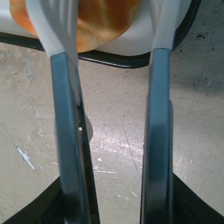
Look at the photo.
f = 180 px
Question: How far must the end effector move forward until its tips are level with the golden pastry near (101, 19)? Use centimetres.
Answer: 5.9 centimetres.

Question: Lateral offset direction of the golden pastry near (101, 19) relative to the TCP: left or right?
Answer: Pretty sure it's left.

